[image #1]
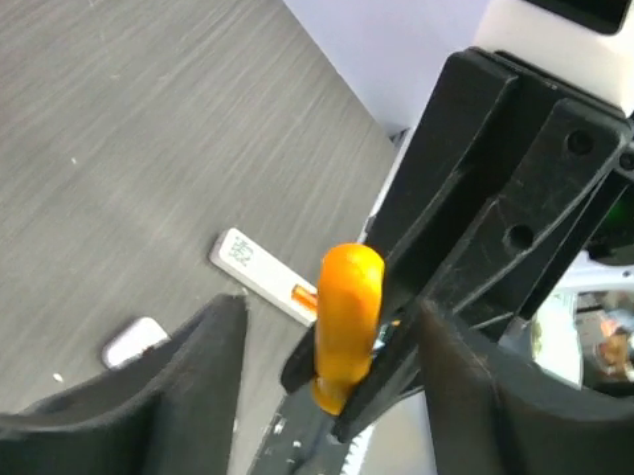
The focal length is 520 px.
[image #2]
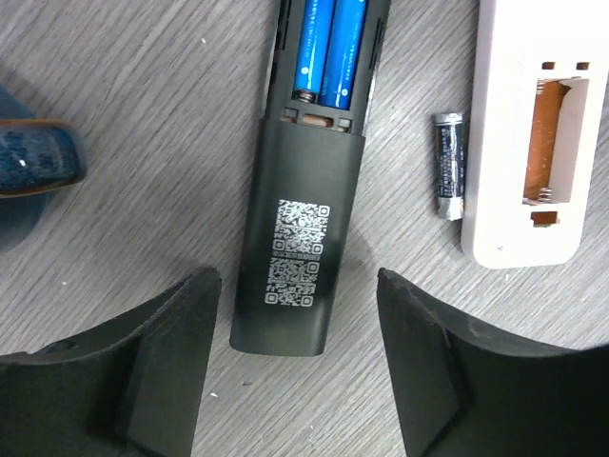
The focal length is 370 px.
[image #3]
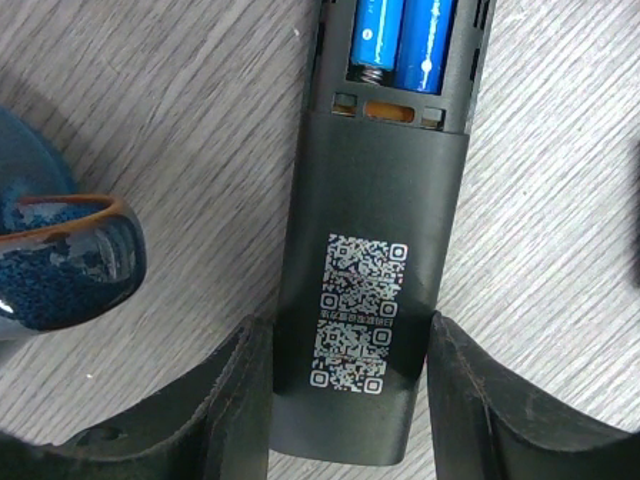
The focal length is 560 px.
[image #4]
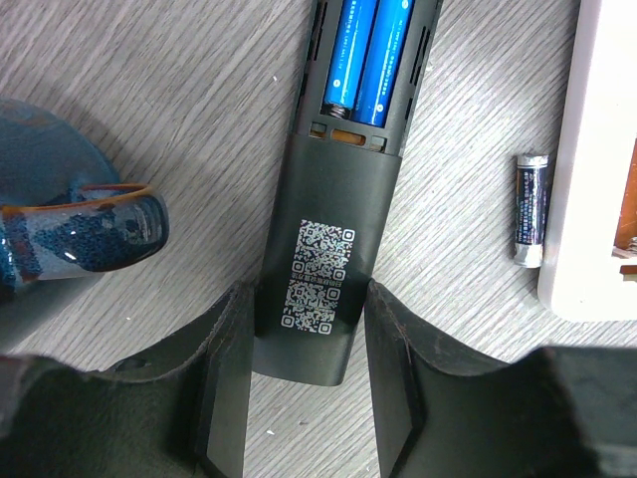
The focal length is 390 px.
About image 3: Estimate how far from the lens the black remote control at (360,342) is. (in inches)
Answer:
5.4
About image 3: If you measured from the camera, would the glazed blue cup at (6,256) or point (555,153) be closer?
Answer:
glazed blue cup at (6,256)
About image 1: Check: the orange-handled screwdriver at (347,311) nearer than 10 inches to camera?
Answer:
Yep.
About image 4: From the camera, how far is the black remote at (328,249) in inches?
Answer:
5.3
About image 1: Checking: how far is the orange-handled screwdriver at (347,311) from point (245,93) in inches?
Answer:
19.8
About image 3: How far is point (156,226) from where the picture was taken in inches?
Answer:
5.7
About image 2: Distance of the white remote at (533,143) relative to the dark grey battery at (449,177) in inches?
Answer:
1.5
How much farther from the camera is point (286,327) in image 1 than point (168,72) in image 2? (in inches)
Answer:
16.4
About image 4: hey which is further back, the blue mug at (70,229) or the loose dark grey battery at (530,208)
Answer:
loose dark grey battery
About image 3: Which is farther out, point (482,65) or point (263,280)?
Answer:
point (263,280)
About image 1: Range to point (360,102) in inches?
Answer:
29.0
